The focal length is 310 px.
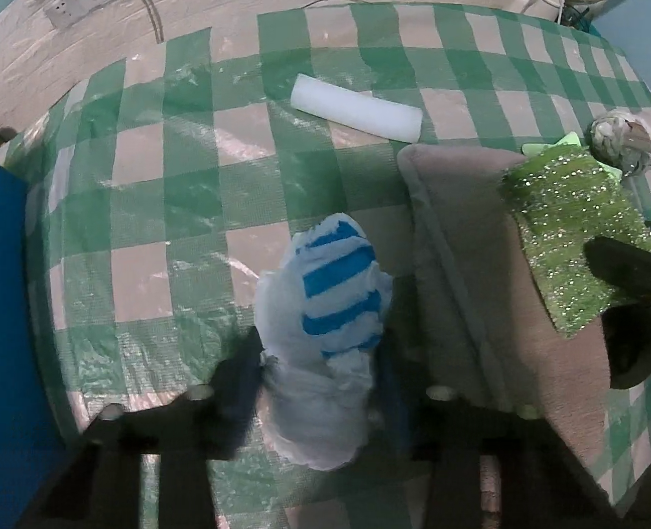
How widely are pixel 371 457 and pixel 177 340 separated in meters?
0.105

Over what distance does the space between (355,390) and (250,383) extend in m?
0.033

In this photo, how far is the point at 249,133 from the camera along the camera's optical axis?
0.474 ft

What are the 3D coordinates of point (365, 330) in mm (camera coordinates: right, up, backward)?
(13, -21, -96)

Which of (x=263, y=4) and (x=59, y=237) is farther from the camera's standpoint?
(x=263, y=4)

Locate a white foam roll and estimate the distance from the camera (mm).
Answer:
[355,109], 140 mm

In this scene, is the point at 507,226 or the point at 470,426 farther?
the point at 507,226

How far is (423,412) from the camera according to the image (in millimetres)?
75

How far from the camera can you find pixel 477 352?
0.112 meters

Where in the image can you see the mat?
(470, 237)

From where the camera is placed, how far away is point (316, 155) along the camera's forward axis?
0.147 metres

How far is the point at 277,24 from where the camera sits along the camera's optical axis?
142mm

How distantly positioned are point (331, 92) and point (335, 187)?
0.050 metres

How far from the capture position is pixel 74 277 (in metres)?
0.117

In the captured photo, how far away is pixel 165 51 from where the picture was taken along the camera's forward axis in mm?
137

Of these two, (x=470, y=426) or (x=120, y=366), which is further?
(x=120, y=366)

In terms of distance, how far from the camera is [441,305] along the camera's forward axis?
0.404 ft

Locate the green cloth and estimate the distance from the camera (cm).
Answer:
(576, 228), 9.5 cm

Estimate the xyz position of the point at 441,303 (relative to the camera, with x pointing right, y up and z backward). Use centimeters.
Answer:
(4.9, -1.7, -12.3)

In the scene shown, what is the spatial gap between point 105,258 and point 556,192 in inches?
7.83
